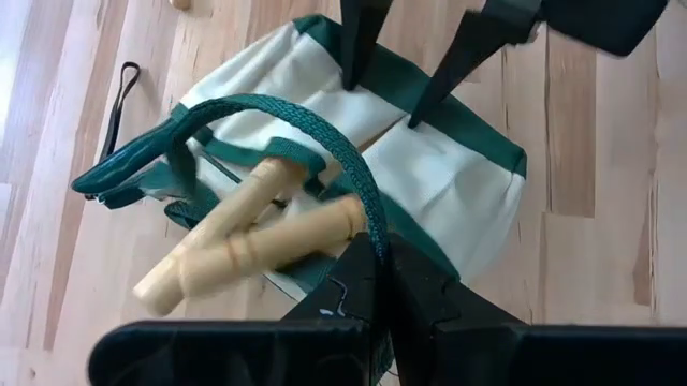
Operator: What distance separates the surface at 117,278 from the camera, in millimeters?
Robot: 259 millimeters.
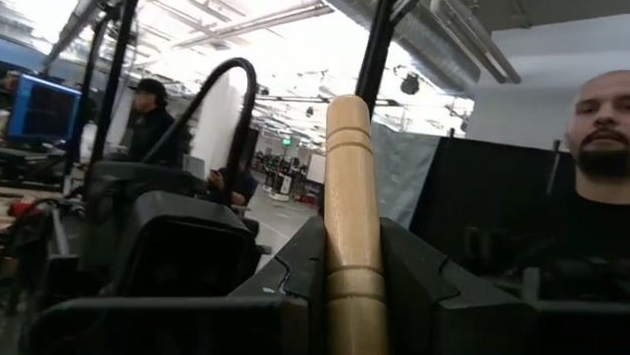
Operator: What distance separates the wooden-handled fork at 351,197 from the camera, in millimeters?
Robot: 99 millimeters.
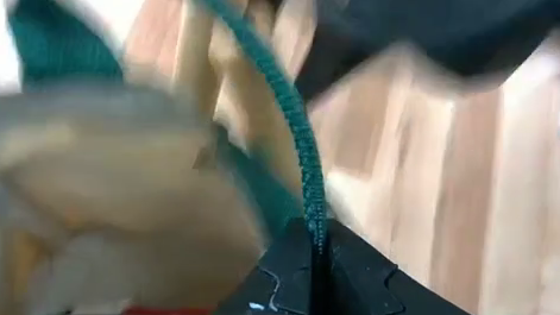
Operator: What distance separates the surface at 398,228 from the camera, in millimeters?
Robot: 275 millimeters.
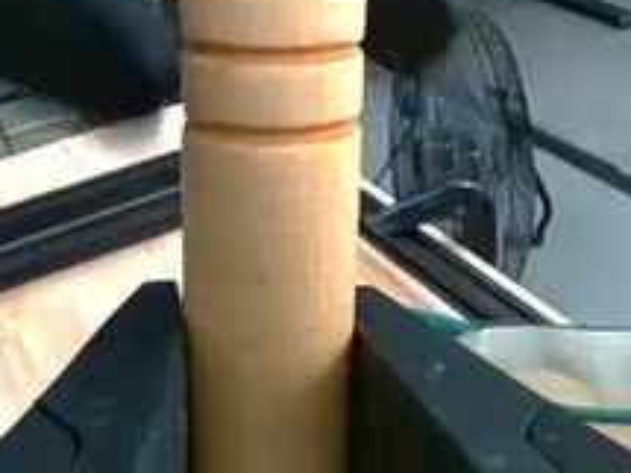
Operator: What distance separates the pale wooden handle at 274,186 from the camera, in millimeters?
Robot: 86 millimeters.
